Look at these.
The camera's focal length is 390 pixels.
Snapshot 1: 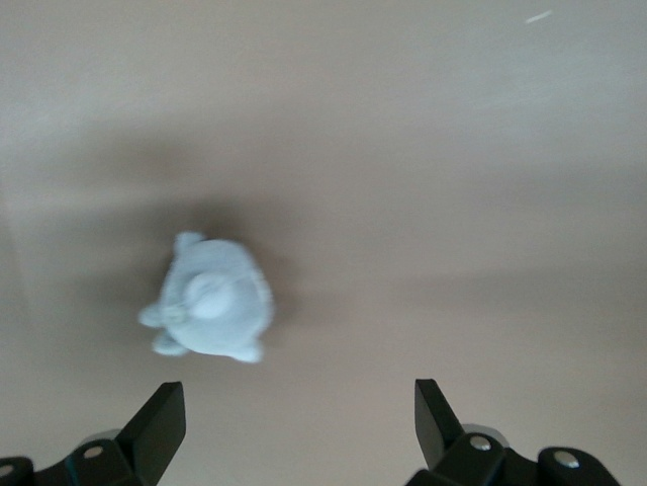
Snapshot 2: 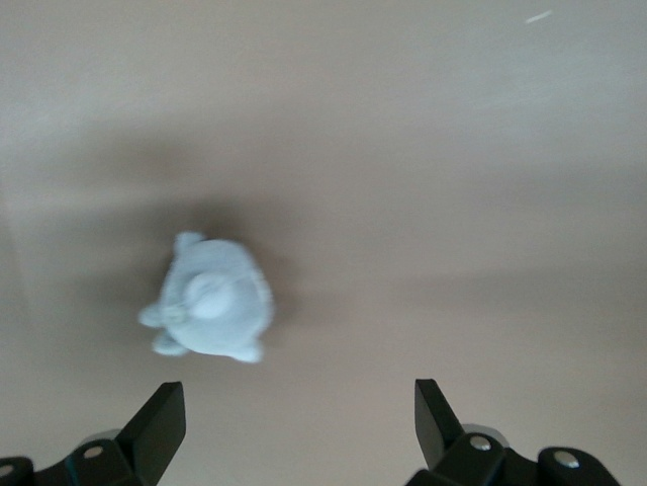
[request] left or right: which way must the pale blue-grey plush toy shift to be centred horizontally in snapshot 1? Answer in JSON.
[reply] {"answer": "right"}
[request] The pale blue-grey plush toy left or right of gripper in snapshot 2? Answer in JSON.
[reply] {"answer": "left"}
